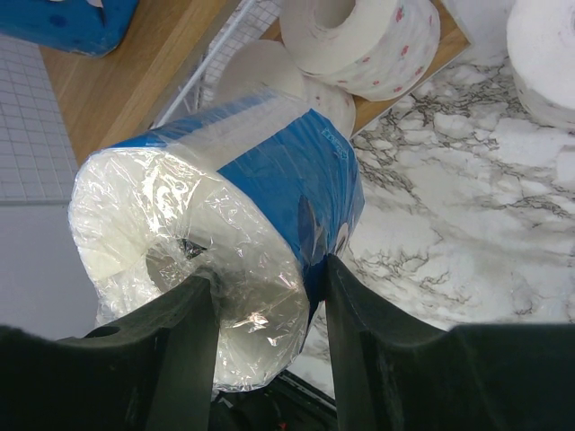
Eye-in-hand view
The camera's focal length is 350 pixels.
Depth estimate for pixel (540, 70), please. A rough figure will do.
Around 220 mm.
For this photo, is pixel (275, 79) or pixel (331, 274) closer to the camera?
The closer one is pixel (331, 274).
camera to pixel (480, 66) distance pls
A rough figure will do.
Close to 338 mm.
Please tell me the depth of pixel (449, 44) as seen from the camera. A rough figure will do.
I'd say 341 mm.
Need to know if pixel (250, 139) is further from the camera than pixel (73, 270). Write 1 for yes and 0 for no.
0
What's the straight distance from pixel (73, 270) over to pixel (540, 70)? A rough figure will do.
They're about 602 mm apart.
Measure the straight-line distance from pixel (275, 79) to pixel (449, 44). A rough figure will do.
Straight line: 175 mm.
